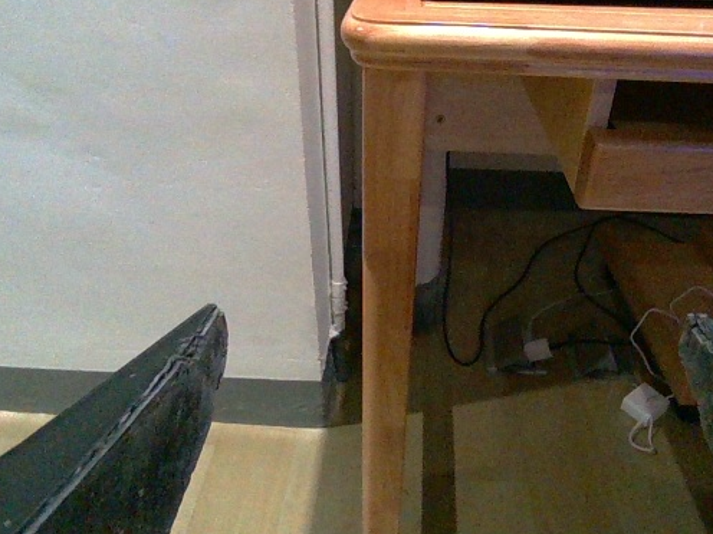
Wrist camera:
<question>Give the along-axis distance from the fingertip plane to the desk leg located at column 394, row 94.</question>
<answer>24.6 cm</answer>
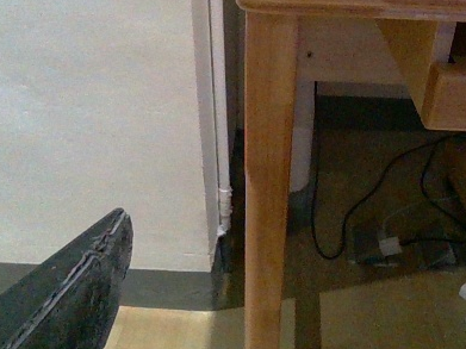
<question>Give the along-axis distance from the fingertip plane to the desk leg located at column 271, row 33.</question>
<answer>24.6 cm</answer>
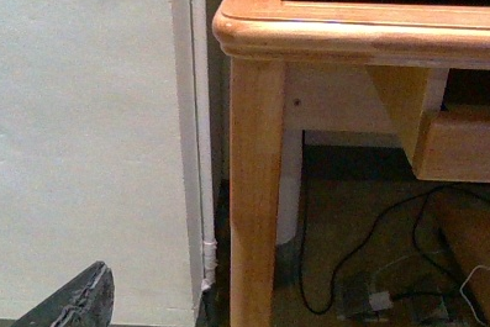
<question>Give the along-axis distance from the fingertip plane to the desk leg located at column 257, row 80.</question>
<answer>24.6 cm</answer>
